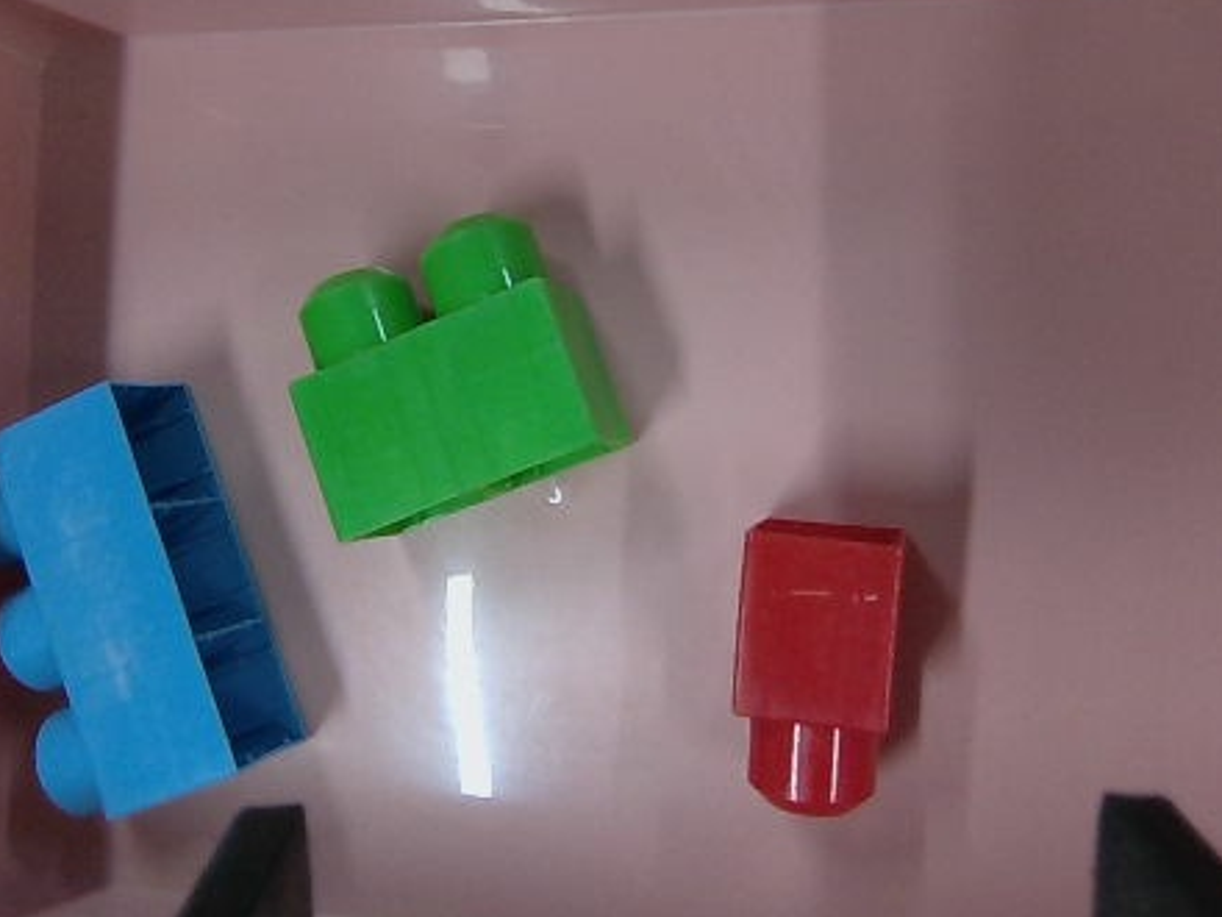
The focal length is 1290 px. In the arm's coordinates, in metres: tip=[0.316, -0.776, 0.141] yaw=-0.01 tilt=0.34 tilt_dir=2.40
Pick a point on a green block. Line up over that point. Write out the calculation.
Green block: at (456, 407)
Where the gripper would land: (793, 707)
Error right in the image ≈ -0.069 m
Error up in the image ≈ 0.062 m
Image right, in the arm's axes = (cos(yaw), sin(yaw)) = (cos(-0.01), sin(-0.01)) = (1.000, -0.010)
Image up, in the arm's axes = (-sin(yaw), cos(yaw)) = (0.010, 1.000)
Move = error right × image right + error up × image up = -0.069 × (1.000, -0.010) + 0.062 × (0.010, 1.000) = (-0.068, 0.063) m
Goal = tip + move = (0.316, -0.776) + (-0.068, 0.063) = (0.248, -0.713) m
Length of the move = √((-0.068)² + 0.063²) = 0.093 m
Lined up already (within 0.02 m)? 0.093 ≥ 0.02, so no
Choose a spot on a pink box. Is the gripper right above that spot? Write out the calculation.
Pink box: at (973, 98)
Where the gripper would land: (793, 707)
Error right in the image ≈ 0.042 m
Error up in the image ≈ 0.128 m
Image right, in the arm's axes = (cos(yaw), sin(yaw)) = (cos(-0.01), sin(-0.01)) = (1.000, -0.010)
Image up, in the arm's axes = (-sin(yaw), cos(yaw)) = (0.010, 1.000)
Move = error right × image right + error up × image up = 0.042 × (1.000, -0.010) + 0.128 × (0.010, 1.000) = (0.043, 0.128) m
Goal = tip + move = (0.316, -0.776) + (0.043, 0.128) = (0.359, -0.648) m
Length of the move = √(0.043² + 0.128²) = 0.135 m
Lined up (within 0.02 m)? 0.135 ≥ 0.02, so no
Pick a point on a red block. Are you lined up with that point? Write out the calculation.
Red block: at (820, 584)
Where the gripper would land: (793, 707)
Error right in the image ≈ 0.007 m
Error up in the image ≈ 0.024 m
Image right, in the arm's axes = (cos(yaw), sin(yaw)) = (cos(-0.01), sin(-0.01)) = (1.000, -0.010)
Image up, in the arm's axes = (-sin(yaw), cos(yaw)) = (0.010, 1.000)
Move = error right × image right + error up × image up = 0.007 × (1.000, -0.010) + 0.024 × (0.010, 1.000) = (0.007, 0.024) m
Goal = tip + move = (0.316, -0.776) + (0.007, 0.024) = (0.323, -0.752) m
Length of the move = √(0.007² + 0.024²) = 0.025 m
Lined up (within 0.02 m)? 0.025 ≥ 0.02, so no
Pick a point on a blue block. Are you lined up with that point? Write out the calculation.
Blue block: at (140, 615)
Where the gripper would land: (793, 707)
Error right in the image ≈ -0.148 m
Error up in the image ≈ 0.018 m
Image right, in the arm's axes = (cos(yaw), sin(yaw)) = (cos(-0.01), sin(-0.01)) = (1.000, -0.010)
Image up, in the arm's axes = (-sin(yaw), cos(yaw)) = (0.010, 1.000)
Move = error right × image right + error up × image up = -0.148 × (1.000, -0.010) + 0.018 × (0.010, 1.000) = (-0.148, 0.019) m
Goal = tip + move = (0.316, -0.776) + (-0.148, 0.019) = (0.168, -0.757) m
Length of the move = √((-0.148)² + 0.019²) = 0.149 m
Lined up (within 0.02 m)? 0.149 ≥ 0.02, so no
